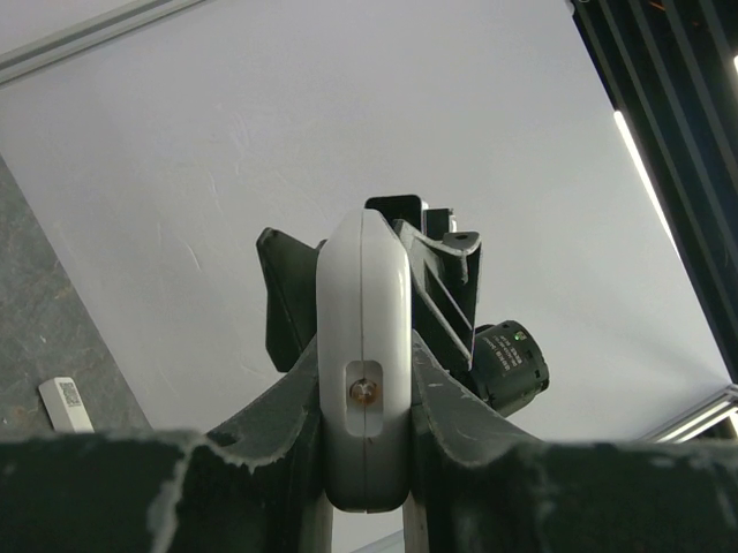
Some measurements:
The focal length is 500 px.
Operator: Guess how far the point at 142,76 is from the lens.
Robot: About 764 millimeters from the camera.
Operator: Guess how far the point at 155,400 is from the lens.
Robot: About 769 millimeters from the camera.
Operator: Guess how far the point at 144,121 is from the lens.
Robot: About 765 millimeters from the camera.
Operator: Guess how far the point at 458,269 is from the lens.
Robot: About 265 millimeters from the camera.
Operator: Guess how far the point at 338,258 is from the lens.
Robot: About 84 millimeters from the camera.
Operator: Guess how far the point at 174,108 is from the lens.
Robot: About 771 millimeters from the camera.
